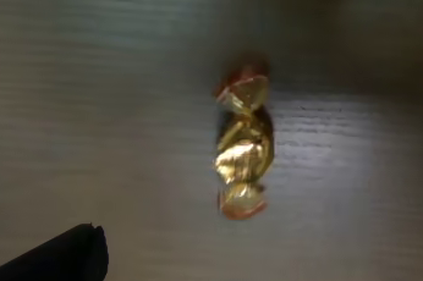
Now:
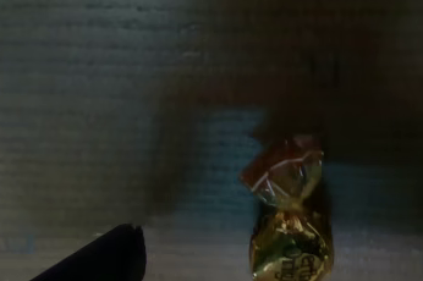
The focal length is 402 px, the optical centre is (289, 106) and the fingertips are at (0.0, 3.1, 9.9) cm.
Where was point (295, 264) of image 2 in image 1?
[245, 153]
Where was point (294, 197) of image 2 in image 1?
[246, 107]
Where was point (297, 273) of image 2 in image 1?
[247, 159]
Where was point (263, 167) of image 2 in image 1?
[226, 85]
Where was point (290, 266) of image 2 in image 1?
[242, 154]
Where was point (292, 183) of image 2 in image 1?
[245, 97]
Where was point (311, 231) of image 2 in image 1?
[256, 131]
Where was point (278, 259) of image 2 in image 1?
[234, 147]
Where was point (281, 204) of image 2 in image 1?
[237, 111]
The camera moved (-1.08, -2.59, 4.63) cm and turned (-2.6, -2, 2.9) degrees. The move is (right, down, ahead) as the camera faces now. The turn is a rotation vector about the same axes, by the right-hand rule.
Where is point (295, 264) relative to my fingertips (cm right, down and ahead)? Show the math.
Match in image 1: (245, 153)
Lens distortion: small
With the camera's turn undone = (245, 153) rotated by (2.6, 2, -2.9) degrees = (261, 136)
Shift in y = 136 - 264 = -128 px
Pixels from centre = 136 - 106 = 30 px
Depth = (focal length * move down - pixels from centre * move ahead) / shift = (402 * (-2.59) - 30 * 4.63) / (-128) = (-1041.18 - 138.9) / (-128) = -1180.08 / (-128) = 9.2 cm
Right of the camera = (x - centre x) * depth / focal length = (295 - 289) * 9.2 / 402 = 0.1 cm
Down from the camera = (y - centre y) * depth / focal length = (264 - 106) * 9.2 / 402 = 3.6 cm
From the fingertips = (right, down, depth) - fingertips = (0.1, 3.6, 9.2) - (0.0, 3.1, 9.9) = (0.1, 0.5, -0.7) cm
Between the fingers? yes
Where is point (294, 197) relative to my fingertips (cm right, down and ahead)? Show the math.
Match in image 1: (246, 107)
Lens distortion: small
With the camera's turn undone = (246, 107) rotated by (2.6, 2, -2.9) degrees = (260, 91)
Shift in y = 91 - 197 = -106 px
Pixels from centre = 91 - 106 = -15 px
Depth = (focal length * move down - pixels from centre * move ahead) / shift = (402 * (-2.59) - (-15) * 4.63) / (-106) = (-1041.18 - (-69.45)) / (-106) = -971.73 / (-106) = 9.2 cm
Right of the camera = (x - centre x) * depth / focal length = (294 - 289) * 9.2 / 402 = 0.1 cm
Down from the camera = (y - centre y) * depth / focal length = (197 - 106) * 9.2 / 402 = 2.1 cm
From the fingertips = (right, down, depth) - fingertips = (0.1, 2.1, 9.2) - (0.0, 3.1, 9.9) = (0.1, -1.0, -0.7) cm
Between the fingers? maybe
